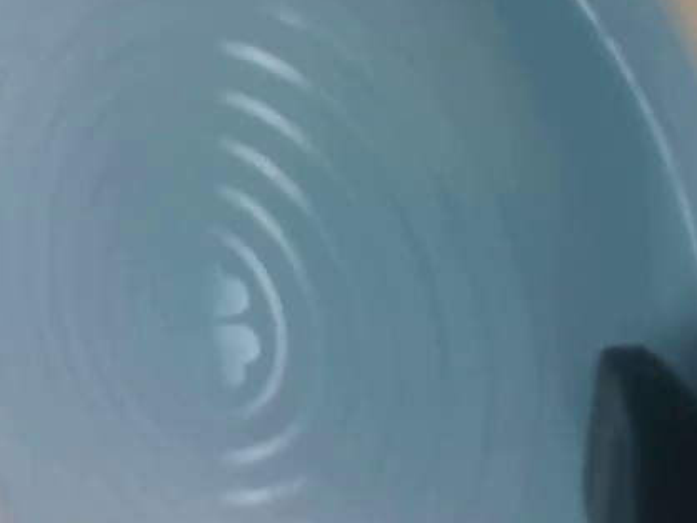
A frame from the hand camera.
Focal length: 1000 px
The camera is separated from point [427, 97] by 16.2 cm.
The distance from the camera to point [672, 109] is 15.2 cm.
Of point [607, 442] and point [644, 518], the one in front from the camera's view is point [644, 518].
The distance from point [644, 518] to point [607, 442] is 2.8 cm.
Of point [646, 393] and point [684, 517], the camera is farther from point [646, 393].
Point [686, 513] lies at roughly 8.0 cm from the camera.
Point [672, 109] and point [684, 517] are 8.7 cm apart.
